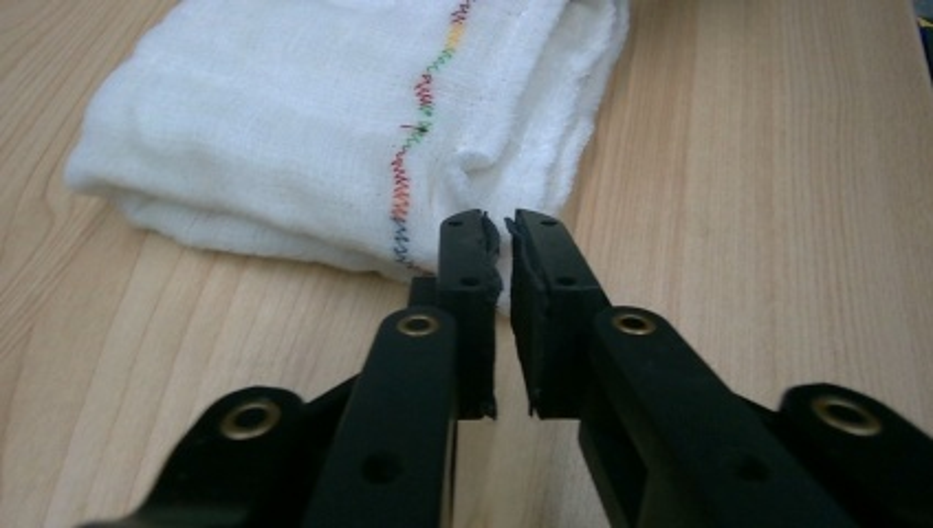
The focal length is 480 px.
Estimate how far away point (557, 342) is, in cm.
8.0
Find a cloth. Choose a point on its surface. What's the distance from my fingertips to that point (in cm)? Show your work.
Where the fingertips would meet: pixel (509, 291), depth ≈ 11.2 cm
Cloth: pixel (306, 124), depth ≈ 12.6 cm
Forward = object depth − fingertip depth = 12.6 − 11.2 = 1.4 cm
Right of the fingertips ≈ -5.2 cm
Down from the fingertips ≈ -4.3 cm
Straight-line distance = √(forward² + right² + down²) = √(1.4² + (-5.2)² + (-4.3)²) = 6.9 cm
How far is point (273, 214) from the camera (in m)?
0.12
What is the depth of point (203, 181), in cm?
12.5
